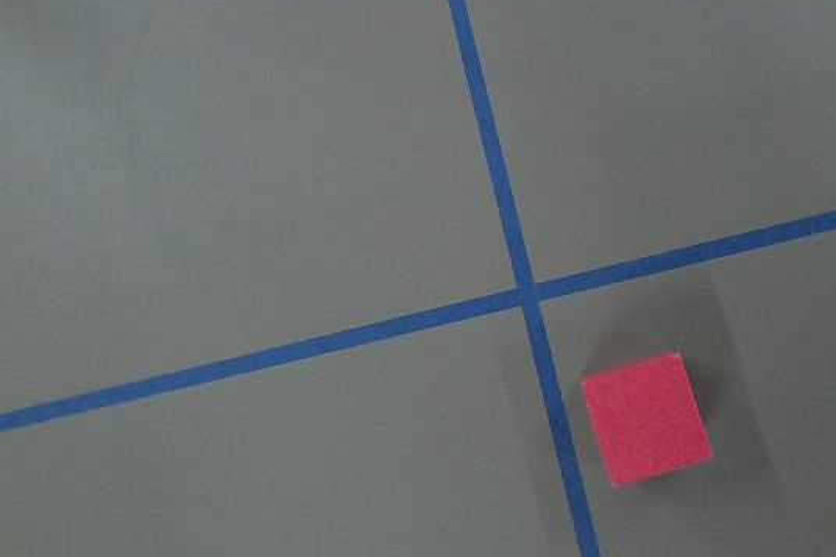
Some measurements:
**To pick up the red block, how wide is it across? Use meters.**
0.048 m.

**please estimate depth for the red block
Use meters.**
0.340 m.

